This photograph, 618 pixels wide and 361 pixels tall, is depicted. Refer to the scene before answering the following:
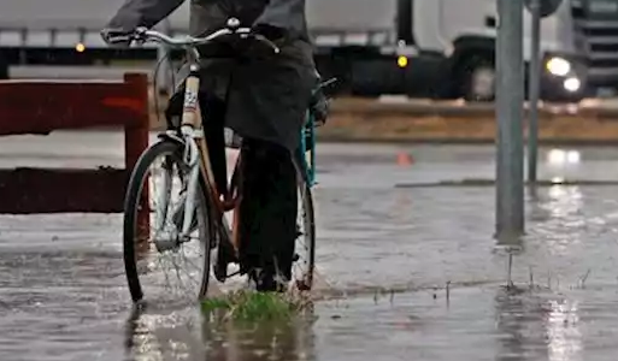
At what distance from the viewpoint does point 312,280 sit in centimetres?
1434

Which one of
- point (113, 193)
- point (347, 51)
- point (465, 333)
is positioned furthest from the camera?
point (347, 51)

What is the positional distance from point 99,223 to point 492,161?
1130cm

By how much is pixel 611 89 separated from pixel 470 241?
2834 centimetres

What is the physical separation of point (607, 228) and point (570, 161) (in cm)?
1163

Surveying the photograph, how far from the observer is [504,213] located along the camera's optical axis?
1883cm

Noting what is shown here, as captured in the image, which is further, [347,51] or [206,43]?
[347,51]

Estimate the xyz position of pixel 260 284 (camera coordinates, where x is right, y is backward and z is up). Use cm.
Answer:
(-20, -1401, -44)

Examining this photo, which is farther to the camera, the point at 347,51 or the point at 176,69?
the point at 347,51

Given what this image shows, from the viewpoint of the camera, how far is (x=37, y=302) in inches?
552

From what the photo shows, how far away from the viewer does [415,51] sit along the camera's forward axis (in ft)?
155

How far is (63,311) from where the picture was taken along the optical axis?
13582 mm

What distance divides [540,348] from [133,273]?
2.06m

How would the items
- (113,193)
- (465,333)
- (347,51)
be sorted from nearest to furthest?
(465,333), (113,193), (347,51)

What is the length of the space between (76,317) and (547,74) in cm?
3236

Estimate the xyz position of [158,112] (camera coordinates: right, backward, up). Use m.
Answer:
(-0.77, -16.92, 0.35)

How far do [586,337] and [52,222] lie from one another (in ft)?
29.1

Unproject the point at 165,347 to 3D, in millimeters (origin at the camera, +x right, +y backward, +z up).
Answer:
(-516, -11923, -601)

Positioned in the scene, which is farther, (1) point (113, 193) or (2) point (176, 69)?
(1) point (113, 193)

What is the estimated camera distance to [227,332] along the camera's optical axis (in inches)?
489

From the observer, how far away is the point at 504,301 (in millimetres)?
14137

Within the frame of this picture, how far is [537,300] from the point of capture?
559 inches

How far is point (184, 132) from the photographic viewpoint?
13311 mm
